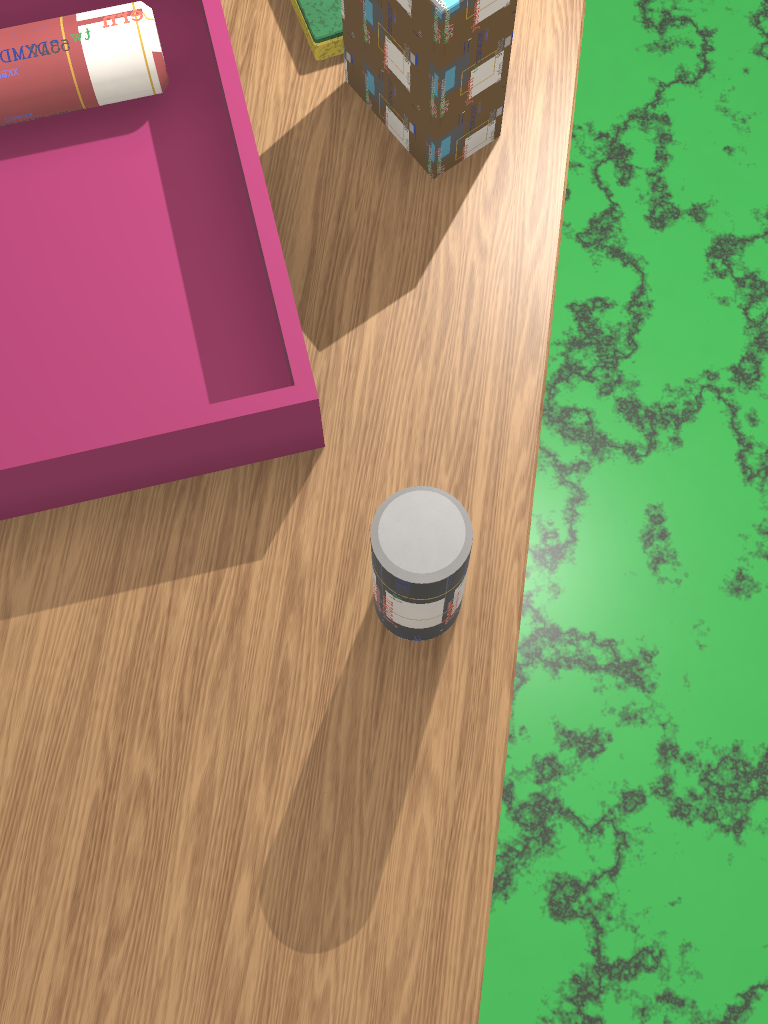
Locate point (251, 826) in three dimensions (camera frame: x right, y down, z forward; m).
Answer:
(-0.076, 0.181, 0.763)

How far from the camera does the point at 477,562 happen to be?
2.670 ft

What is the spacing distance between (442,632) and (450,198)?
30.4 centimetres

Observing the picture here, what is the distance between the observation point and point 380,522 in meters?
0.681

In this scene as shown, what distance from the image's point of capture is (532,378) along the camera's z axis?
0.854 m

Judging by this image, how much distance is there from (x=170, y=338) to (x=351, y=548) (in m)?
0.186

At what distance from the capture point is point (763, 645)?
1.573 m

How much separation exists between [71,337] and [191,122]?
0.588 ft

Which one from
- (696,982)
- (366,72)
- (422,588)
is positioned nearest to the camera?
(422,588)

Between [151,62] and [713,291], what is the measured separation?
103.2 cm

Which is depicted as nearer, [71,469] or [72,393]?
[71,469]

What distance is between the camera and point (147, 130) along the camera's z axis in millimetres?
914

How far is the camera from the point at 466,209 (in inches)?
35.25

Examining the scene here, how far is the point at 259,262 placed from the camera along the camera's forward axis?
0.880 meters

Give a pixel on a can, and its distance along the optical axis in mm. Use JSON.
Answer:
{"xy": [420, 561], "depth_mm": 674}

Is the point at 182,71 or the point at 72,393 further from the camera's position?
the point at 182,71

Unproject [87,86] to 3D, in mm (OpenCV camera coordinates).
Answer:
(-197, -283, 879)

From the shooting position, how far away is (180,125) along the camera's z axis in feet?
3.003
